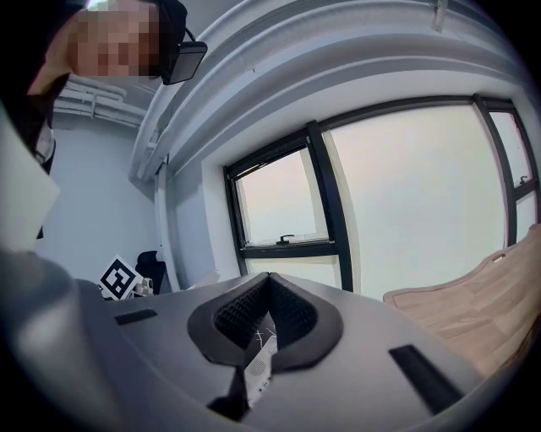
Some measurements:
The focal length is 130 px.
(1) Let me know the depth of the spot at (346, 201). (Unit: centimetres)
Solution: 80.2cm.
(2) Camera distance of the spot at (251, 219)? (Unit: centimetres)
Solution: 123.4cm.
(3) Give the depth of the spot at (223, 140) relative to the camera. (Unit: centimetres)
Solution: 89.6cm.
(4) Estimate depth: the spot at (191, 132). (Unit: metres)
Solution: 0.917m.
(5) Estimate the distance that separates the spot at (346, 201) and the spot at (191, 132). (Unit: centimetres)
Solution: 138.2cm.
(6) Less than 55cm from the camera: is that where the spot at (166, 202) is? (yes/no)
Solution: No.
